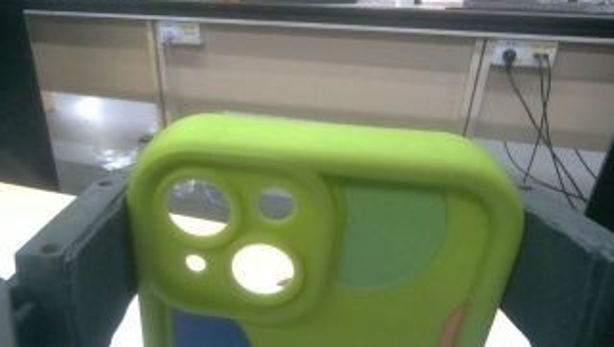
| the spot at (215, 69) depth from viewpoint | 1.613m. |
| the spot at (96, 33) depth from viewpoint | 1.614m. |
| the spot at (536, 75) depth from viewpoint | 1.357m. |
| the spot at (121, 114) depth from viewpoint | 2.490m. |
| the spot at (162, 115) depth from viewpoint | 1.736m. |
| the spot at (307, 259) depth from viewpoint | 0.082m. |
